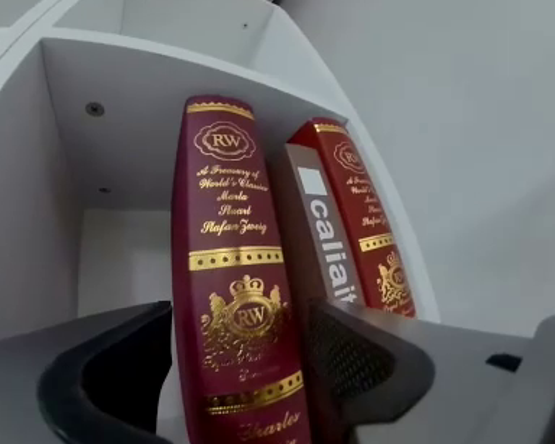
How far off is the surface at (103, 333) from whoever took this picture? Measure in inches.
It's about 2.0 inches away.
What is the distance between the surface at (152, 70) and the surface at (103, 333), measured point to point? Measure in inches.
Around 5.7 inches.
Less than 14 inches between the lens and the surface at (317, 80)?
Yes
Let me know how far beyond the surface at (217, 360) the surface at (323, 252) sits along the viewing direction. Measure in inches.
The surface at (323, 252) is farther by 1.7 inches.
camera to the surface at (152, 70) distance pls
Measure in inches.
That's 4.1 inches.
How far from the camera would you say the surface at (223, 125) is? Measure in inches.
4.8 inches from the camera.
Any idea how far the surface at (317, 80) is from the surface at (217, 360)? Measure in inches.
I'd say 11.1 inches.
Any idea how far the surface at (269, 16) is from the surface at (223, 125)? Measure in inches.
Somewhere around 14.1 inches.
